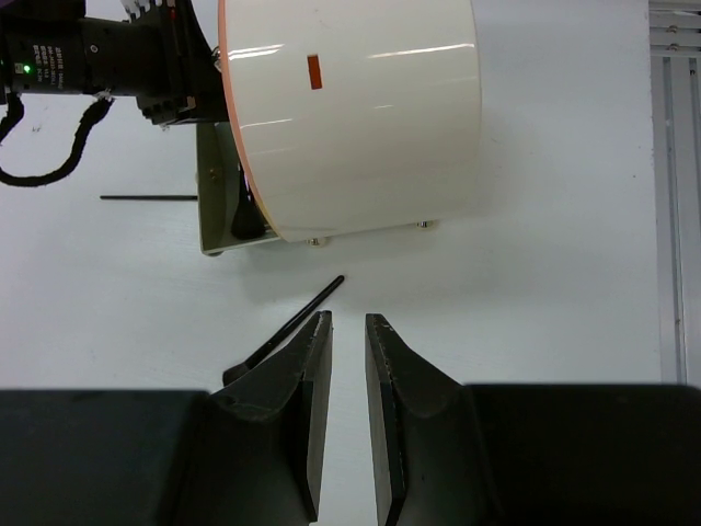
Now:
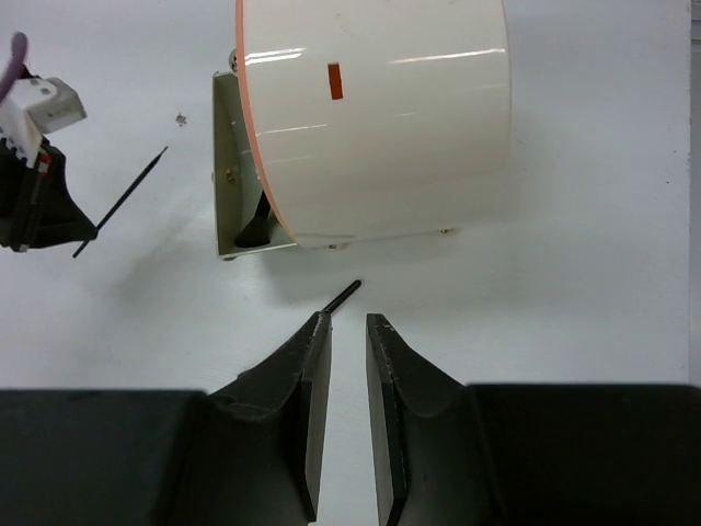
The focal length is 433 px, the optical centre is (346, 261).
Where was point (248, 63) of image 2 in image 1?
[230, 58]
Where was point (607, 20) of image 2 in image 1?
[573, 25]
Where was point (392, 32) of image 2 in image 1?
[368, 28]
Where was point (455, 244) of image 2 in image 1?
[434, 239]
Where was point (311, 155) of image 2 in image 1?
[293, 146]
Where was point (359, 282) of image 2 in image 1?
[342, 277]
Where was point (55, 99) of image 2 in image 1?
moved
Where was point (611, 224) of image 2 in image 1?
[582, 216]
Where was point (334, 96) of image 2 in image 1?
[314, 86]
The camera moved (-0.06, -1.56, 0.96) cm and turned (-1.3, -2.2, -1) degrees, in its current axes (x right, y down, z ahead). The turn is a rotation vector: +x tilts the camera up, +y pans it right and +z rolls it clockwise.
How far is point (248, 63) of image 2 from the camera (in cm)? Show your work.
Match in image 1: (230, 58)
Lens distortion: small
Without the rotation = (230, 58) rotated by (1.3, 2.2, 1) degrees = (250, 46)
Shift in y = 46 - 63 = -17 px
Pixels from centre = 46 - 261 = -215 px
Depth = (focal length * move down - pixels from centre * move ahead) / shift = (433 * (-1.56) - (-215) * 0.96) / (-17) = (-675.48 - (-206.4)) / (-17) = -469.08 / (-17) = 27.6 cm
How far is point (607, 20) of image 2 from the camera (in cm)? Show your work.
Match in image 1: (573, 25)
Lens distortion: small
Without the rotation = (573, 25) rotated by (1.3, 2.2, 1) degrees = (602, 11)
Shift in y = 11 - 20 = -9 px, too small to triangulate
Depth: about 52.6 cm
